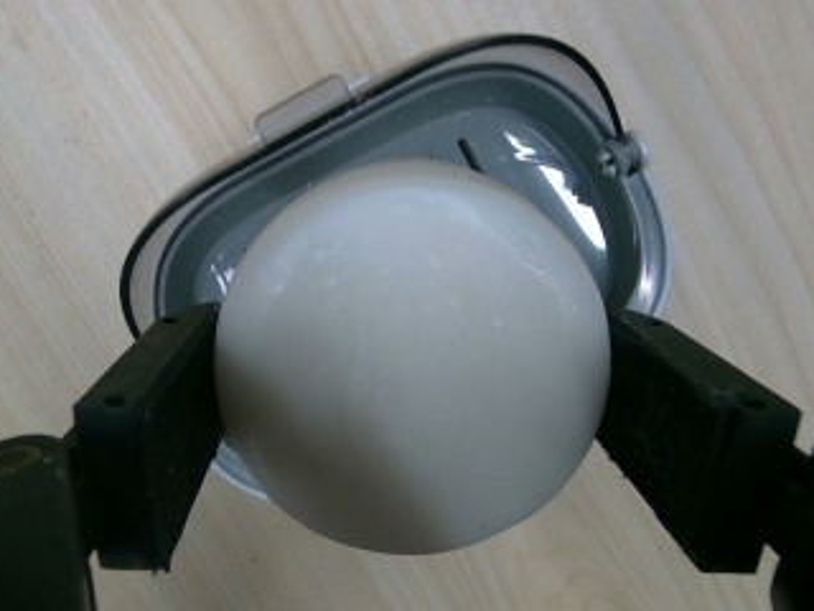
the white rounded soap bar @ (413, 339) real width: 58 mm
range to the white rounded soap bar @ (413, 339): 74 mm
